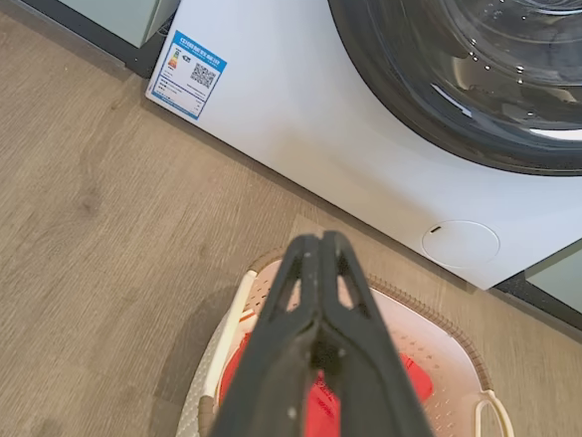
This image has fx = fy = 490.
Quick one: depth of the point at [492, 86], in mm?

495 millimetres

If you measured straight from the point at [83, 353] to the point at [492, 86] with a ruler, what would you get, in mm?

492 millimetres

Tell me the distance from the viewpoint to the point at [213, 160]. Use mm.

694 millimetres

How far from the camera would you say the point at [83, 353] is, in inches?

19 inches

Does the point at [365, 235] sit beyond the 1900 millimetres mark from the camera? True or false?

false

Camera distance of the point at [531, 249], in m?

0.70 metres

